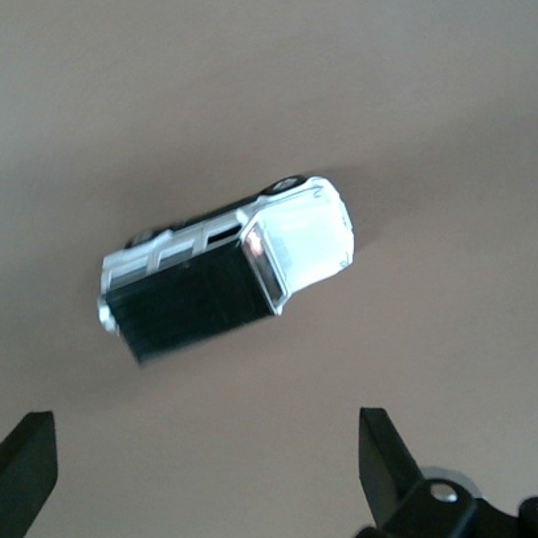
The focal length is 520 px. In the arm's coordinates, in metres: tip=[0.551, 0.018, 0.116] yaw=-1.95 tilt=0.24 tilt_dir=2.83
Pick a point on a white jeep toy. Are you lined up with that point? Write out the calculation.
White jeep toy: pixel (227, 268)
Where the gripper would land: (217, 301)
Offset right in the image ≈ 0.005 m
Offset up in the image ≈ 0.017 m
Image right, in the arm's axes = (cos(yaw), sin(yaw)) = (cos(-1.95), sin(-1.95)) = (-0.370, -0.929)
Image up, in the arm's axes = (-sin(yaw), cos(yaw)) = (0.929, -0.370)
Move = offset right × image right + offset up × image up = 0.005 × (-0.370, -0.929) + 0.017 × (0.929, -0.370) = (0.014, -0.011) m
New position = tip + move = (0.551, 0.018) + (0.014, -0.011) = (0.565, 0.007) m
Distance to move = √(0.014² + (-0.011)²) = 0.018 m
Lined up (within 0.02 m)? 0.018 < 0.02, so yes
